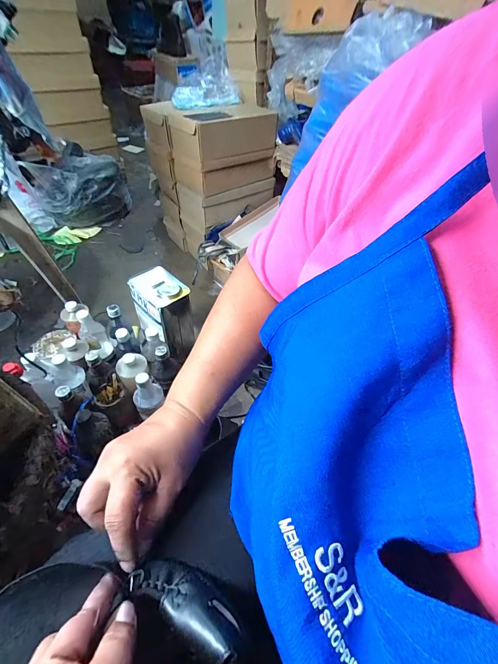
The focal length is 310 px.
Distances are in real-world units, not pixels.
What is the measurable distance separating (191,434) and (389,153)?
258mm

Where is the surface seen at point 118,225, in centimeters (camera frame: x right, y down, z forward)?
(-60.7, -49.7, 142.5)

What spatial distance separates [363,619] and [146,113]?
4.160 feet

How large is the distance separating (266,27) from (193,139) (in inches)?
17.39

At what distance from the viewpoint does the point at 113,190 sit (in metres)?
1.400

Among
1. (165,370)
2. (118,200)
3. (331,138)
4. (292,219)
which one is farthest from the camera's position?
(118,200)

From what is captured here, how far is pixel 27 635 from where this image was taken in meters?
0.215

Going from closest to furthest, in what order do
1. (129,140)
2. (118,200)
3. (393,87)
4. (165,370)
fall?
(393,87) < (165,370) < (118,200) < (129,140)

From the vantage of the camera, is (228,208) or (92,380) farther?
(228,208)

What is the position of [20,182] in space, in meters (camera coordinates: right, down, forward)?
(-0.912, -0.597, 1.219)

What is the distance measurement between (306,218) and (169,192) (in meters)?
1.062

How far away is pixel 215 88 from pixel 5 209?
2.856ft

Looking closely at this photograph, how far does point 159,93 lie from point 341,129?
267.7 cm

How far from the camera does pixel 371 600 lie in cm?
15.8

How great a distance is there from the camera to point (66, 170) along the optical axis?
1223 mm

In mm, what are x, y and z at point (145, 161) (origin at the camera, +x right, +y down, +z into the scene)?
(-697, -1150, 2063)

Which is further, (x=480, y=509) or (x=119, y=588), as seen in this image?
(x=119, y=588)

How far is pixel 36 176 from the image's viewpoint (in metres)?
1.213

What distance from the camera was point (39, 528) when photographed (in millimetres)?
579

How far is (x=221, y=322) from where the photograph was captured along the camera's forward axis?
1.077 feet

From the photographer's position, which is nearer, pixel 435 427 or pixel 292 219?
pixel 435 427

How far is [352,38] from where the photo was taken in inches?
23.67

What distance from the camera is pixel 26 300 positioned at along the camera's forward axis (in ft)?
3.448
